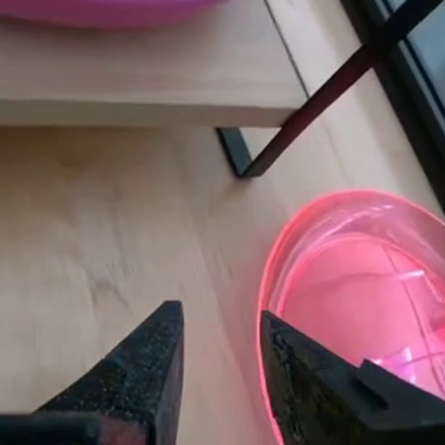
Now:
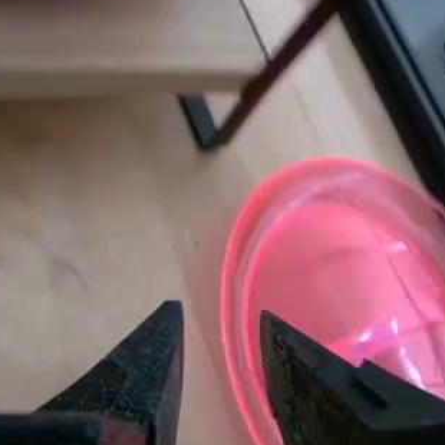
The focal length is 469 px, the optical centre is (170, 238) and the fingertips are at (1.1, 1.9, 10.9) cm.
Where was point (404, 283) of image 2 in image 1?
[416, 309]
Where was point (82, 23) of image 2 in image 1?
[134, 62]
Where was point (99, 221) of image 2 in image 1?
[139, 243]
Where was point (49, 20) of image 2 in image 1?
[103, 58]
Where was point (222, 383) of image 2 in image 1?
[252, 396]
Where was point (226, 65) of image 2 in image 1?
[265, 102]
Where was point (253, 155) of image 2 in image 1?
[285, 186]
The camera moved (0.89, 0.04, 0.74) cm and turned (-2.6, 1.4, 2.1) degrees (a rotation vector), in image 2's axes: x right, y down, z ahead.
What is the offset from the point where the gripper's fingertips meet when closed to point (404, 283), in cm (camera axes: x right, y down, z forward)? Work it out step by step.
In image 1: (416, 309)
Lens distortion: too large to triangulate
Depth ≈ 20.2 cm
Right of the camera = (x - centre x) × depth / focal length = (404 - 170) × 20.2 / 469 = 10.1 cm
Down from the camera = (y - centre y) × depth / focal length = (283 - 238) × 20.2 / 469 = 1.9 cm
From the fingertips = (right, down, depth) - fingertips = (10.1, 1.9, 20.2) - (1.1, 1.9, 10.9) = (9.0, 0.0, 9.3) cm
Is that point where the fingertips would close? no
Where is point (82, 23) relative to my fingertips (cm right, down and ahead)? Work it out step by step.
In image 1: (134, 62)
Lens distortion: small
Without the rotation = (134, 62) rotated by (2.6, -1.4, -2.1) degrees = (115, 39)
Parallax in x = 115 - 82 = 33 px
Pixels from centre = 115 - 170 = -55 px
Depth = (focal length × move right - pixels from centre × move ahead) / parallax = (469 × 0.89 - (-55) × 0.74) / 33 = (417.41 - (-40.7)) / 33 = 458.11 / 33 = 13.9 cm
Right of the camera = (x - centre x) × depth / focal length = (82 - 170) × 13.9 / 469 = -2.6 cm
Down from the camera = (y - centre y) × depth / focal length = (23 - 238) × 13.9 / 469 = -6.4 cm
From the fingertips = (right, down, depth) - fingertips = (-2.6, -6.4, 13.9) - (1.1, 1.9, 10.9) = (-3.7, -8.3, 3.0) cm
Is that point where the fingertips would close? no
